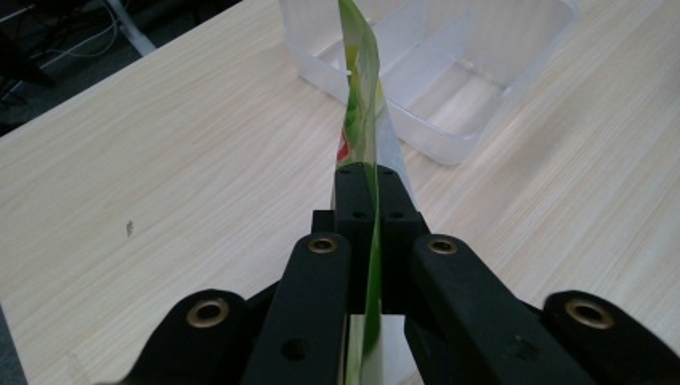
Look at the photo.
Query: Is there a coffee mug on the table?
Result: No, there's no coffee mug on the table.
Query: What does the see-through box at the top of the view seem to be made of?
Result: Clear plastic
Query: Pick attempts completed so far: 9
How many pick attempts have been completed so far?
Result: So far, 9 pick attempts have been completed.
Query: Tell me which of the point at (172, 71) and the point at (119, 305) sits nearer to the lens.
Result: the point at (119, 305)
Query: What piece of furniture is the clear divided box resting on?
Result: A table
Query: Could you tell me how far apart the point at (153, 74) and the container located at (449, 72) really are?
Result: 0.350 m
